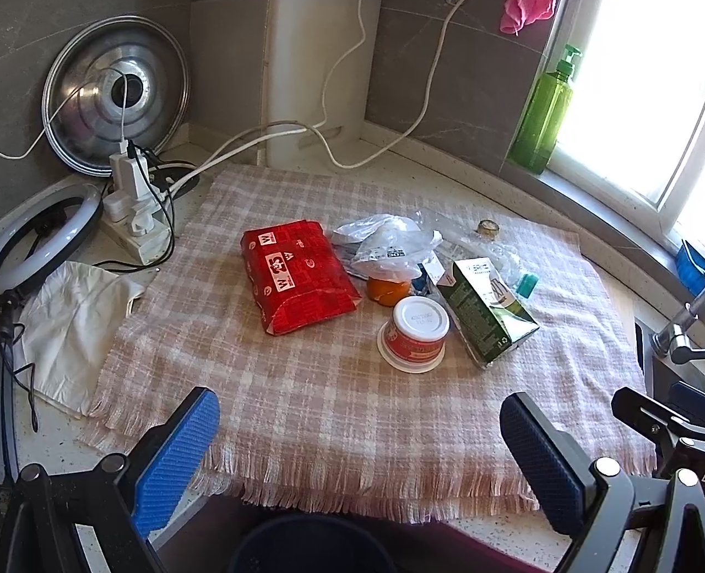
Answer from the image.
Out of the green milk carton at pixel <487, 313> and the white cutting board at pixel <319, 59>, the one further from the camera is the white cutting board.
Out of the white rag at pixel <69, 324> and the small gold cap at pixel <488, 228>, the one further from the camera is the small gold cap.
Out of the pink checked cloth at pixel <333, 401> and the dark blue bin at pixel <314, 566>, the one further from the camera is the dark blue bin.
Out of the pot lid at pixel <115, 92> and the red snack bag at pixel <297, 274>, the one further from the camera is the pot lid.
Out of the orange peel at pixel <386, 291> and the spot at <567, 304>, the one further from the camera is the spot at <567, 304>.
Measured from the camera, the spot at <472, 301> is 324 mm away.
